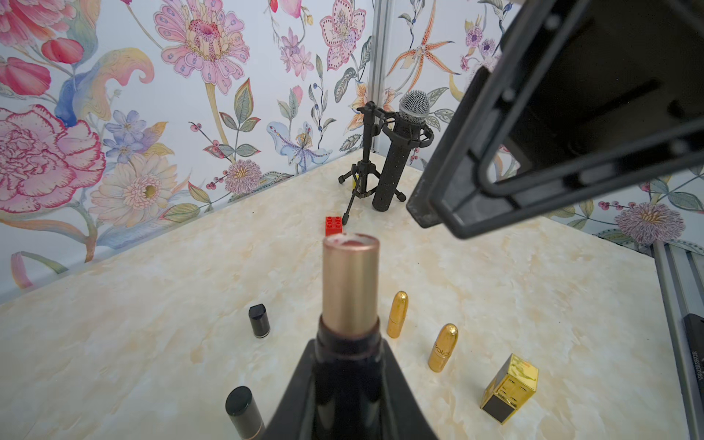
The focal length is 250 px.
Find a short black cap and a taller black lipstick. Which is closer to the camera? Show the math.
Short black cap: at (259, 322), depth ≈ 30.2 cm
Taller black lipstick: at (244, 414), depth ≈ 19.3 cm
Comparison: 19.3 < 30.2
Closer: taller black lipstick
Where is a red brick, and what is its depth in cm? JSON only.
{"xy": [334, 226], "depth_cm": 47.4}
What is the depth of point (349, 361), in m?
0.063
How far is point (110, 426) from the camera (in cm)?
24.2
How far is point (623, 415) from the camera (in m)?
0.268
